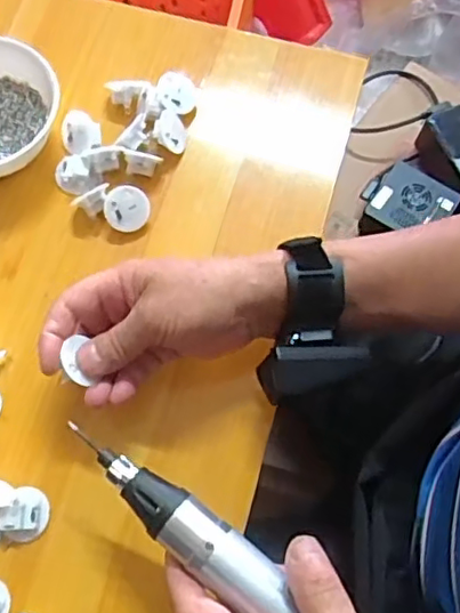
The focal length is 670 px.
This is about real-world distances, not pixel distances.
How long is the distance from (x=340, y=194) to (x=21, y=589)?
1.594 feet

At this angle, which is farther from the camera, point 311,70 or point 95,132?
point 311,70

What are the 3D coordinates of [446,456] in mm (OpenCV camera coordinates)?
(156, 107, 480)

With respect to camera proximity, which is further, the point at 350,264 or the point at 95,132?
the point at 95,132

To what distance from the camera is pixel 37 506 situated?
17.23 inches

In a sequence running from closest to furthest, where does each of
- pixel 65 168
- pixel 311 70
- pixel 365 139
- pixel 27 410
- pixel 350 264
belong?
pixel 350 264 < pixel 27 410 < pixel 65 168 < pixel 311 70 < pixel 365 139

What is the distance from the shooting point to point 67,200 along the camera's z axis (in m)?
0.518

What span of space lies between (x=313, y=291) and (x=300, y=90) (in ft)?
0.887

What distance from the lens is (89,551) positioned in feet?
1.430

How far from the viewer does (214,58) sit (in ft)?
1.931

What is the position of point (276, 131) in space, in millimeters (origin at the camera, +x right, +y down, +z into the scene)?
(45, -166, 628)

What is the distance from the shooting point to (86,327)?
44.8 centimetres

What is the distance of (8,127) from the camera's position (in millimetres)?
524

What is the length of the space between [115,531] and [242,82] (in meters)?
0.393

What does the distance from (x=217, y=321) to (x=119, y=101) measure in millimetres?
229

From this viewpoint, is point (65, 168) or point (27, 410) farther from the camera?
point (65, 168)

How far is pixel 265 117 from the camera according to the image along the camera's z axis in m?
0.617

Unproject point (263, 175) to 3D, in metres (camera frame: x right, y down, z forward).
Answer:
(0.033, -0.131, 0.658)

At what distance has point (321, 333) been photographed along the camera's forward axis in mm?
421

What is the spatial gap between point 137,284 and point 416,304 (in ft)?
0.574

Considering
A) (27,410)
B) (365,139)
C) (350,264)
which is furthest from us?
(365,139)

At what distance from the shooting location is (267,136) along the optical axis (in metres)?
0.631

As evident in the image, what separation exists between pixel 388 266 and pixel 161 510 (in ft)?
0.654
